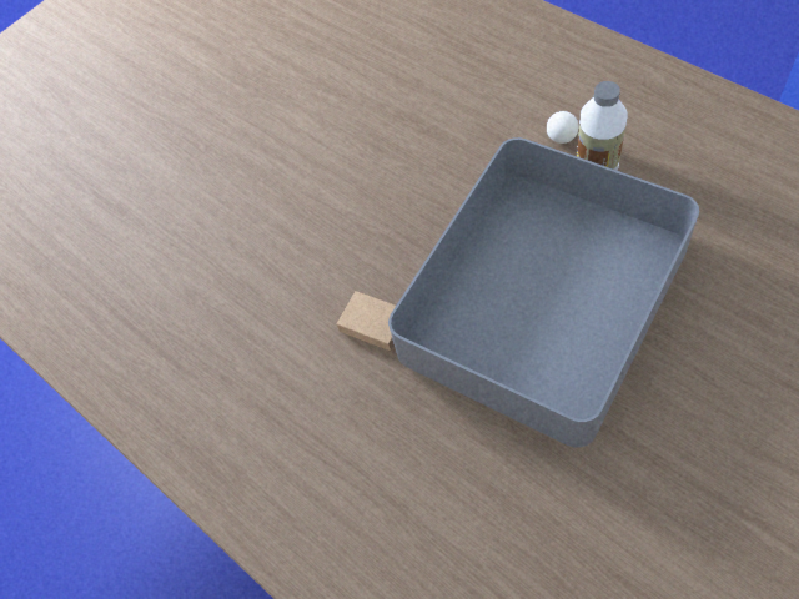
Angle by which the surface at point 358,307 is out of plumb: 90 deg
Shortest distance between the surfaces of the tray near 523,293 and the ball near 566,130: 62 mm
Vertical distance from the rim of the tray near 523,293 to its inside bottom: 75 mm
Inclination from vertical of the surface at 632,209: 1 deg
